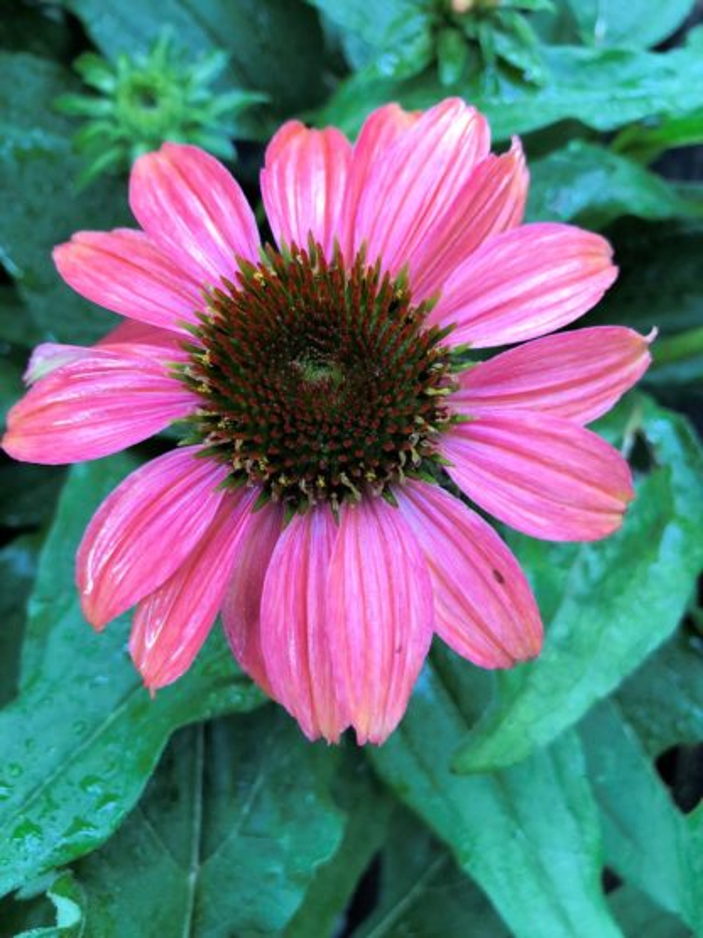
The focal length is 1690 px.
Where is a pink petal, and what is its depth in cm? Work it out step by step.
Pixel: (377, 616)
Edge pixels: (377, 499), (377, 742)
Span in the image = 742 − 499 = 243 px
Physical span ≈ 3.0 cm
Depth = focal length × physical span ÷ span in the image = 1690 × 3.0 ÷ 243 = 20.9 cm
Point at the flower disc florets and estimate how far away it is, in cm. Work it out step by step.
Pixel: (318, 379)
Edge pixels: (200, 315), (436, 453)
Span in the image = √((436 − 200)² + (453 − 315)²) = 273 px
Physical span ≈ 3.6 cm
Depth = focal length × physical span ÷ span in the image = 1690 × 3.6 ÷ 273 = 22.3 cm
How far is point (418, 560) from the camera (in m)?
0.215
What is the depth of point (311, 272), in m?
0.222
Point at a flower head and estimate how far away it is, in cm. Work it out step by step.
Pixel: (152, 105)
Edge pixels: (61, 110), (264, 95)
Span in the image = √((264 − 61)² + (110 − 95)²) = 204 px
Physical span ≈ 3.1 cm
Depth = focal length × physical span ÷ span in the image = 1690 × 3.1 ÷ 204 = 25.7 cm
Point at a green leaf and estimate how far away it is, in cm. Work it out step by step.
Pixel: (222, 835)
Edge pixels: (90, 933), (340, 751)
Span in the image = √((340 − 90)² + (933 − 751)²) = 309 px
Physical span ≈ 4.6 cm
Depth = focal length × physical span ÷ span in the image = 1690 × 4.6 ÷ 309 = 25.2 cm
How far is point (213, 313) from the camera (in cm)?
22.5
